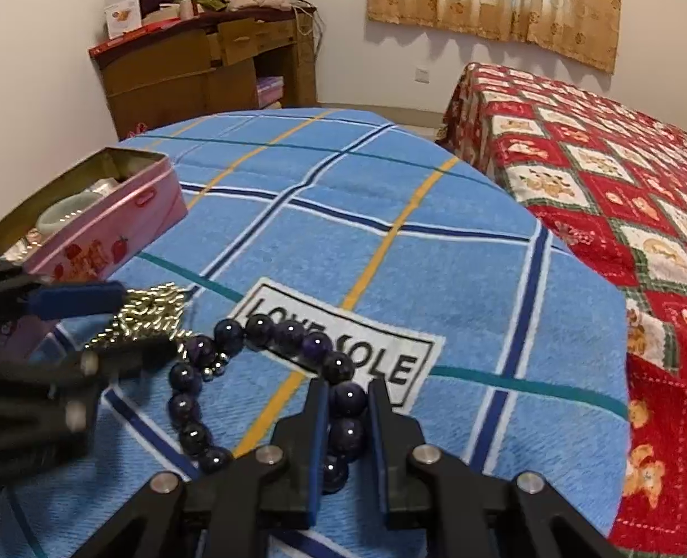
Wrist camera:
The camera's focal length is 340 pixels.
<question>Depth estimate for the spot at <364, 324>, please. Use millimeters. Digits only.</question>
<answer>148</answer>
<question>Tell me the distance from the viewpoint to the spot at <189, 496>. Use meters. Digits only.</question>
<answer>0.060</answer>
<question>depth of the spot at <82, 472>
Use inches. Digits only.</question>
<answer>3.7</answer>
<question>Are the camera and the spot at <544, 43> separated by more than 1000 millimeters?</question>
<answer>yes</answer>
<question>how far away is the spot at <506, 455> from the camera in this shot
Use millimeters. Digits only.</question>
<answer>87</answer>
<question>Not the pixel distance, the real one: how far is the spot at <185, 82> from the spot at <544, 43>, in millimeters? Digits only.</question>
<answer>1814</answer>
